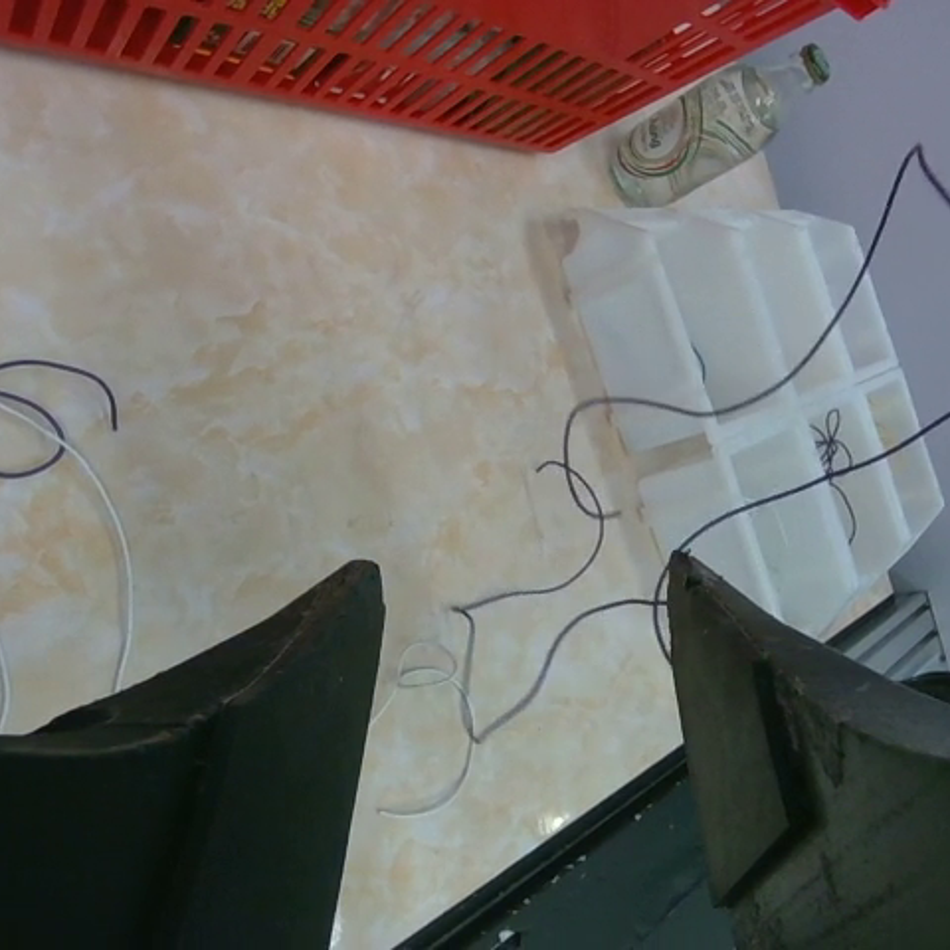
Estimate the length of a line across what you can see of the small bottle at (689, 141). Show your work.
Actual size ~ 17.0 cm
Edge pixels: (615, 186), (826, 60)
Apparent size = sqrt((826 - 615)**2 + (186 - 60)**2) = 246 px
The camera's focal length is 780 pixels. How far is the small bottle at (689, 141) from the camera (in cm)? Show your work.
Depth = focal length * actual size / apparent size = 780 * 17.0 / 246 = 53.9 cm
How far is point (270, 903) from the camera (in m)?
0.085
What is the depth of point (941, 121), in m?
0.775
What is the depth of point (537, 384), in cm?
50.5
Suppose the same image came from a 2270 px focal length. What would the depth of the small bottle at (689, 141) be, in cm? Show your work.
Depth = focal length * actual size / apparent size = 2270 * 17.0 / 246 = 156.9 cm
